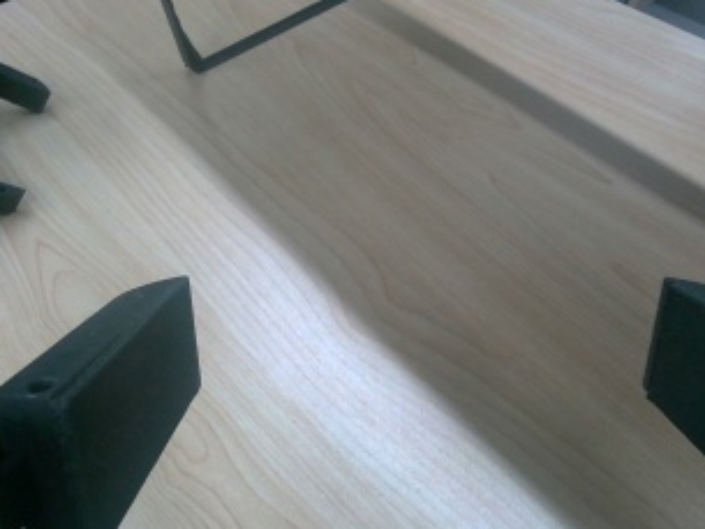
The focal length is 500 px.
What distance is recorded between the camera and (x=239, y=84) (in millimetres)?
366

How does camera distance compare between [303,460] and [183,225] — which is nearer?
[303,460]

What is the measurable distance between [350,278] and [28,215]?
20.0 centimetres

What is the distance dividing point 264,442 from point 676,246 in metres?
0.243

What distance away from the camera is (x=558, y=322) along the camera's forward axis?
252 mm

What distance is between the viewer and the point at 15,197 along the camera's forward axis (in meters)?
0.299

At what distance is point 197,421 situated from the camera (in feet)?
0.776

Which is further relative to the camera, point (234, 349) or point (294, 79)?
point (294, 79)

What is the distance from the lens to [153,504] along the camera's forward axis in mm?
218

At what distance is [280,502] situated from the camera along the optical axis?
21.6cm

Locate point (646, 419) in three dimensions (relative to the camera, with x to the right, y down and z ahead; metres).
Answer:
(0.135, 0.071, 0.224)

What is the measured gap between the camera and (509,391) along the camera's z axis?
9.22 inches

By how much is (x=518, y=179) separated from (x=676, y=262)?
99mm

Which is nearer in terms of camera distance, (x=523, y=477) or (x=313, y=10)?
(x=523, y=477)

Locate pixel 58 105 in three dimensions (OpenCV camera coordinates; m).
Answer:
(-0.208, -0.113, 0.364)

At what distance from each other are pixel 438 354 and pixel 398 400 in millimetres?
30

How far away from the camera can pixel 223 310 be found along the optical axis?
0.267 metres

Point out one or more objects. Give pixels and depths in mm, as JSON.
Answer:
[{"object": "bench leg", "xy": [266, 33], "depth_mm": 398}]
